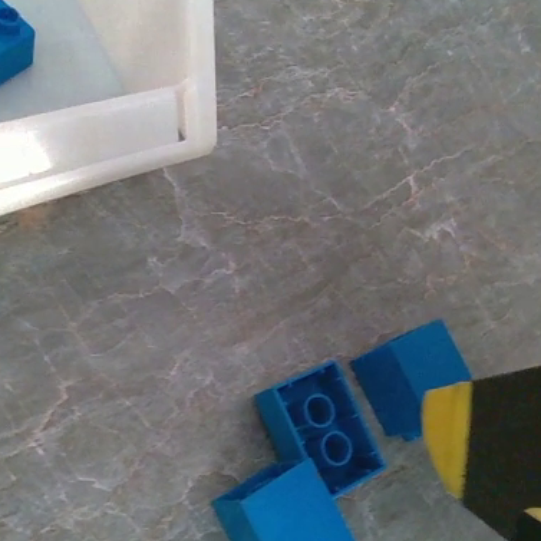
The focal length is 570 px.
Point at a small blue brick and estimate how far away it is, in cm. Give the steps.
Position in the image: (416, 363)
Opposite edges: (372, 405), (461, 359)
Size in the image = sqrt((461 - 372)^2 + (405 - 359)^2) = 100 px
True size ≈ 4.3 cm
Depth = focal length * true size / size in the image = 570 * 4.3 / 100 = 24.5 cm
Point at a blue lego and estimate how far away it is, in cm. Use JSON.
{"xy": [292, 540], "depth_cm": 19.2}
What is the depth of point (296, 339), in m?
0.251
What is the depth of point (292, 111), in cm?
28.8
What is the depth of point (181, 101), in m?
0.212
